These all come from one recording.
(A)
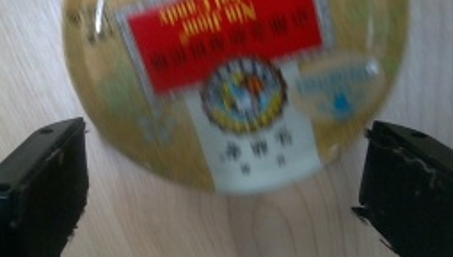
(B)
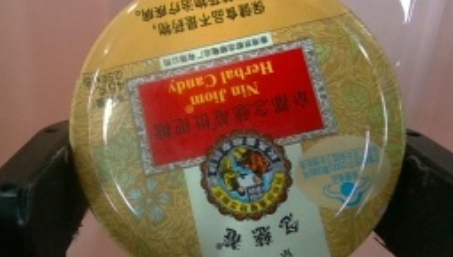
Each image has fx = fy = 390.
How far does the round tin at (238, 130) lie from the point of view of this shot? 3.1 in.
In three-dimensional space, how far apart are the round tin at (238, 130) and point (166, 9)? 1.1 in.
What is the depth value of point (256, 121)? 3.1 in.
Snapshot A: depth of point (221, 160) 3.9 in.
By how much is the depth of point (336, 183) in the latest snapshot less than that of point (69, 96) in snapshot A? 1.1 in.
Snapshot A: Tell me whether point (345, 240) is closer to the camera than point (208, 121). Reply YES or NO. NO.
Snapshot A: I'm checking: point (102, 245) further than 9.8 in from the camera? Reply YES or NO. NO.
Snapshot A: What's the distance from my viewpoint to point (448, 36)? 4.2 in.
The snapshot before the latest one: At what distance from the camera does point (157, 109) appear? 3.7 in.
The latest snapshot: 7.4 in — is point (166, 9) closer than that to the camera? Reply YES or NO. YES.
